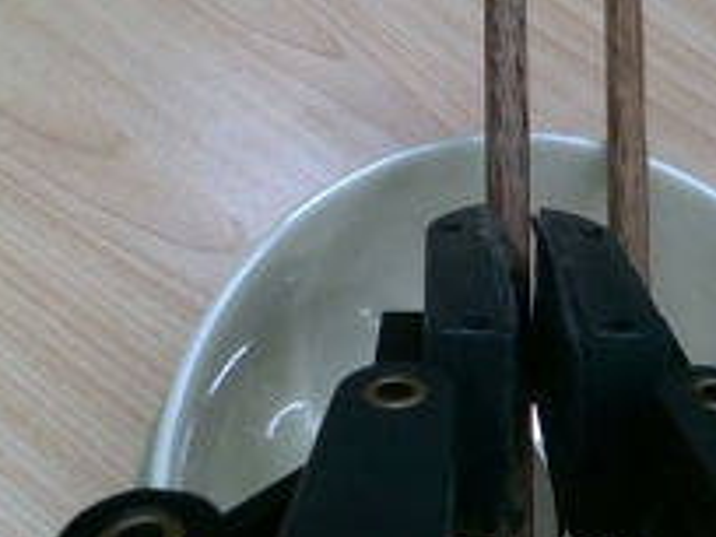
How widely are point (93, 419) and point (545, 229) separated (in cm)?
12.7

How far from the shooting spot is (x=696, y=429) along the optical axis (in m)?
0.063

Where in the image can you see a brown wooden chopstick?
(507, 22)

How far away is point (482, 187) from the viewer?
14.3 centimetres

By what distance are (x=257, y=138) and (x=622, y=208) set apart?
4.85 inches

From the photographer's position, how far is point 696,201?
0.443 feet

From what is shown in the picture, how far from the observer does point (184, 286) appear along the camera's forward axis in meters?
0.196

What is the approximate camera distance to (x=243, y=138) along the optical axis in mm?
213

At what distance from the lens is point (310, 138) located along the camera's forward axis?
0.702 feet

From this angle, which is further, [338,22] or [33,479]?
[338,22]

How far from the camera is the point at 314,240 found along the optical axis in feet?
0.439

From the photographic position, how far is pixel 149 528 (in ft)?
0.210

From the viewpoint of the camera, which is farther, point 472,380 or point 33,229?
point 33,229

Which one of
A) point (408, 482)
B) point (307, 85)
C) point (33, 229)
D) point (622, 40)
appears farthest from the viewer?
point (307, 85)

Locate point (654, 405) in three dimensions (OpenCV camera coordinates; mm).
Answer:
(28, 13, 70)

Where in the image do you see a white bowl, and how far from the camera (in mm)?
(289,303), 139 mm

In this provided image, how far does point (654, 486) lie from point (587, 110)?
0.172m

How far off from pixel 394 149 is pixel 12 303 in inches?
4.07

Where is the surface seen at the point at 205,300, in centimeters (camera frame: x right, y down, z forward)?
(-3.7, 0.8, 19.5)
